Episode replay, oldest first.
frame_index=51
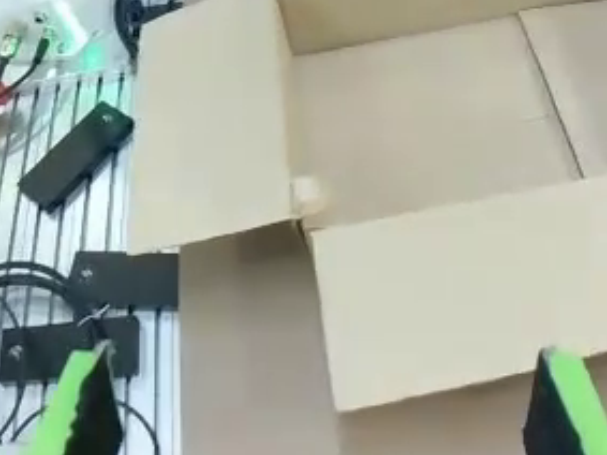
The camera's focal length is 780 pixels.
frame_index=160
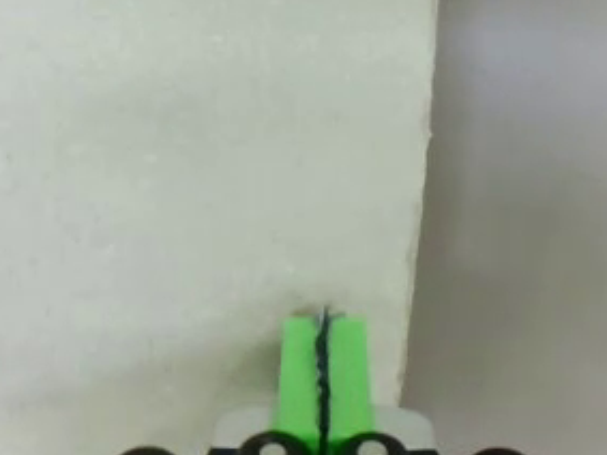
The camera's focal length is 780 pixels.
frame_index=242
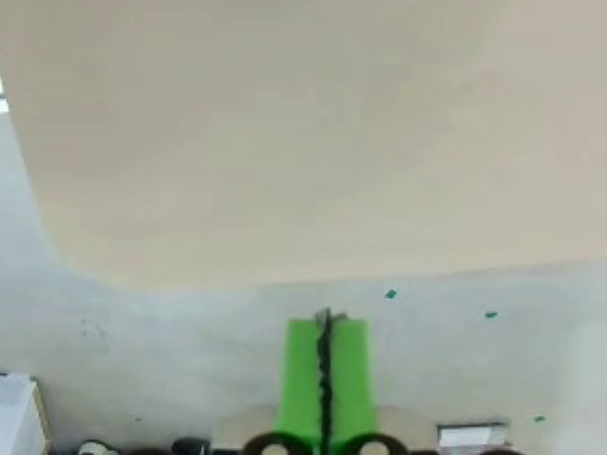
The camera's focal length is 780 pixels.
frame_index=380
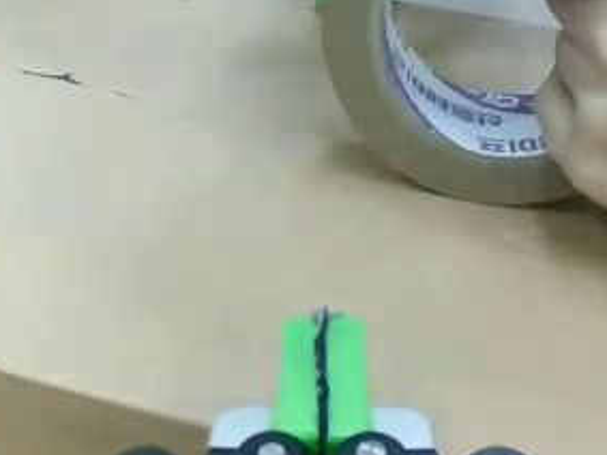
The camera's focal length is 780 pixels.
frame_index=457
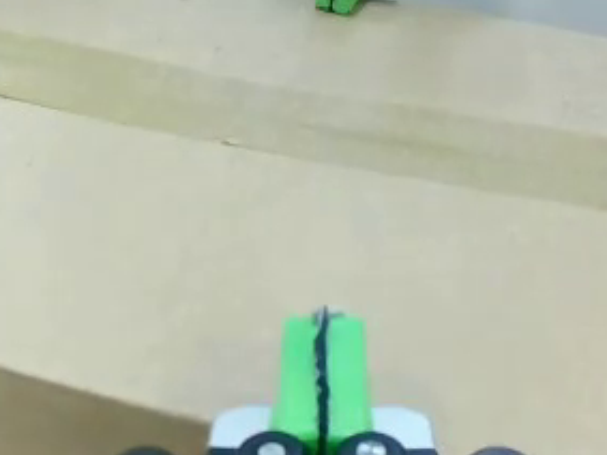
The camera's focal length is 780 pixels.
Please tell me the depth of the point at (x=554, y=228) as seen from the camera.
It's roughly 8.8 inches from the lens.
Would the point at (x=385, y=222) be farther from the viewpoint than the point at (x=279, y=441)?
Yes.
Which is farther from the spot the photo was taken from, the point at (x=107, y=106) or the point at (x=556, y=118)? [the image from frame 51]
The point at (x=107, y=106) is the more distant one.
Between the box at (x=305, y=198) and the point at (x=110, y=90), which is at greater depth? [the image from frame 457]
That's the point at (x=110, y=90).
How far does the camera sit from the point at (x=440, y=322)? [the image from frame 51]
17.5 inches or so.
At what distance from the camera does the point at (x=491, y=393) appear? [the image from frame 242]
Looks like 72.2 inches.
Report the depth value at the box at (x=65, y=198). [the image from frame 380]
8.5 inches.
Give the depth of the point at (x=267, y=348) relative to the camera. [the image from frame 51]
Approximately 22.4 inches.
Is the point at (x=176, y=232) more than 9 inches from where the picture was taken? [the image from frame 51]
Yes.
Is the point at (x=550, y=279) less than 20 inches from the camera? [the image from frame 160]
Yes.
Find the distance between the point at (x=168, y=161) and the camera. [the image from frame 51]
Close to 21.8 inches.
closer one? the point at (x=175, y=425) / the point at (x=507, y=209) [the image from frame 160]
Closer: the point at (x=175, y=425)
